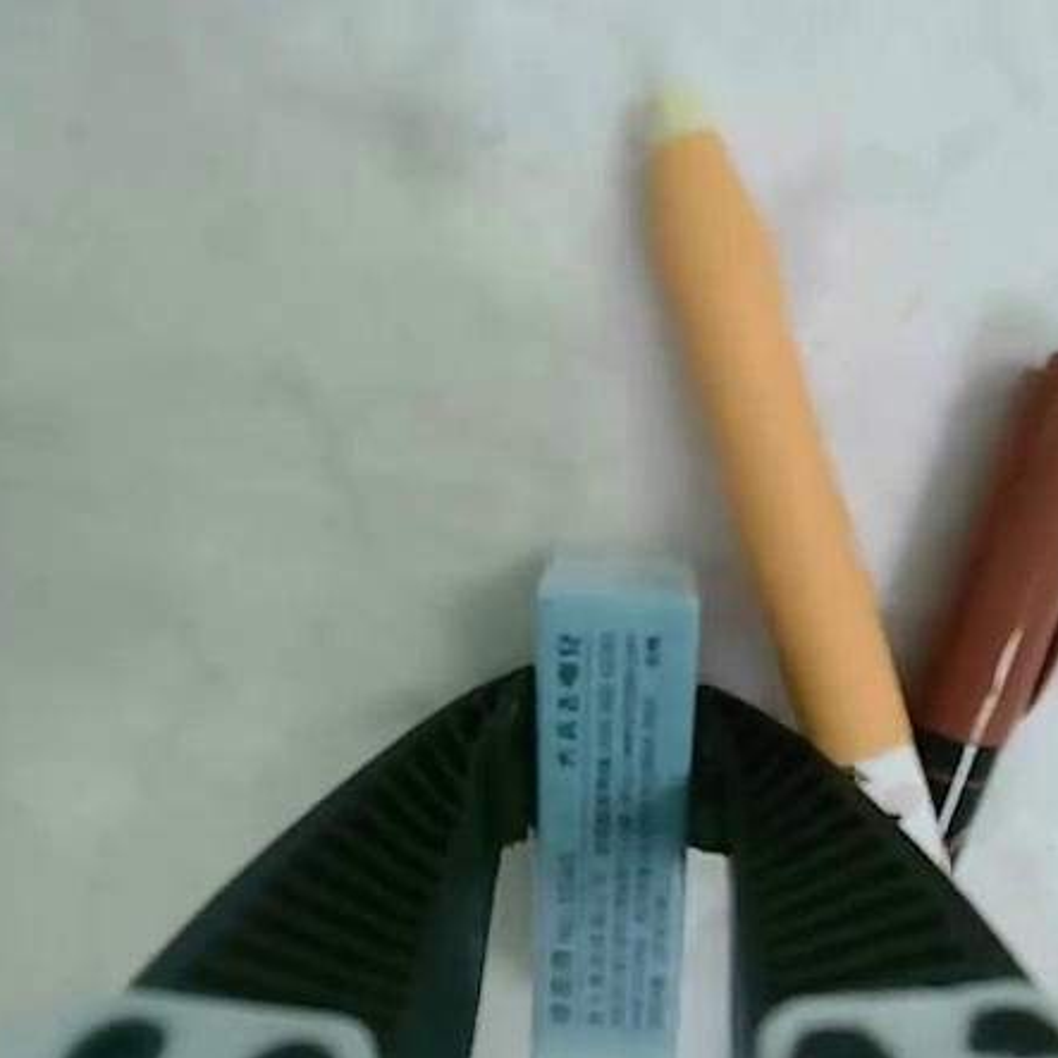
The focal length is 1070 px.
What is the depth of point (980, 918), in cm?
9.0
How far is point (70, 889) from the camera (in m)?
0.14
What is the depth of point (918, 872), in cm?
9.5
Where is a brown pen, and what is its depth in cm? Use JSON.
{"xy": [1032, 560], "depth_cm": 12.7}
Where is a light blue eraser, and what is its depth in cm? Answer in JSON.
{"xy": [614, 822], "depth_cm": 12.0}
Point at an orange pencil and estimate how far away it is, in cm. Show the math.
Position in the image: (770, 438)
Edge pixels: (731, 498), (832, 469)
Span in the image = sqrt((832 - 731)^2 + (498 - 469)^2) = 105 px
True span: about 1.2 cm
Depth = focal length * true span / span in the image = 1070 * 1.2 / 105 = 12.2 cm
